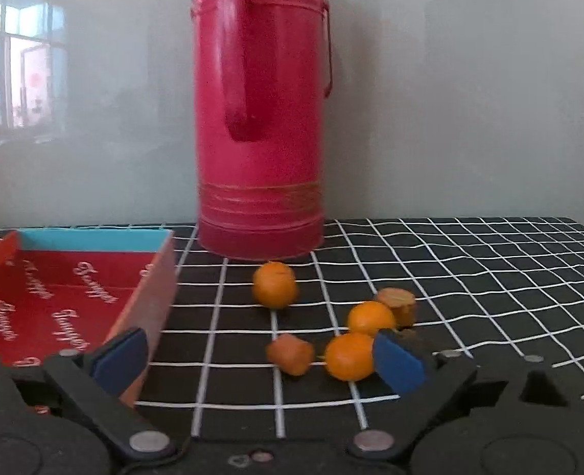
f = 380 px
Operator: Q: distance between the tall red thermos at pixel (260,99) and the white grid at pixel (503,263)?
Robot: About 319mm.
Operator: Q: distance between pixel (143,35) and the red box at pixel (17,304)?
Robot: About 378mm.
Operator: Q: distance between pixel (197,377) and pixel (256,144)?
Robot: About 223mm.
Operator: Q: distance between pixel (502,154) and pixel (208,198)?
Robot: About 460mm.
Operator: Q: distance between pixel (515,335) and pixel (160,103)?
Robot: About 489mm.
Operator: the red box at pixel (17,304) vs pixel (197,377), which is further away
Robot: The red box at pixel (17,304).
